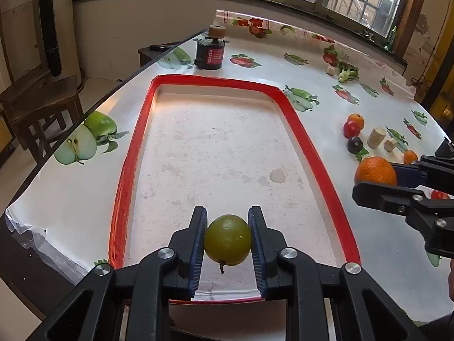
Prompt: The red-rimmed tray near (320,166) or the green fruit near (228,239): which one is farther away from the camera? Reply in plain English.
Response: It would be the red-rimmed tray.

Prompt: How much is the width of the green fruit near (228,239)? Use millimetres. Reply in plain English.
Response: Maybe 27 mm.

